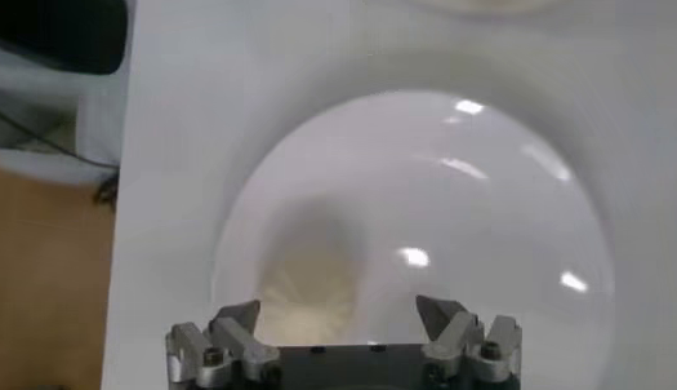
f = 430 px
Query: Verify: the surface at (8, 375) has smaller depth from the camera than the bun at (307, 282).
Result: no
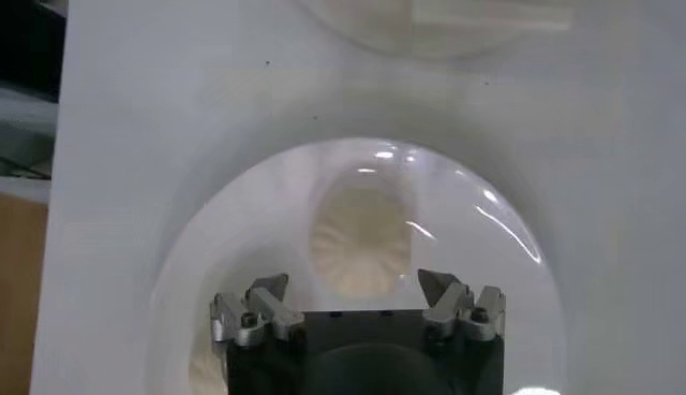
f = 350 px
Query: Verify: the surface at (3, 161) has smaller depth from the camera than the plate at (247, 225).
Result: no
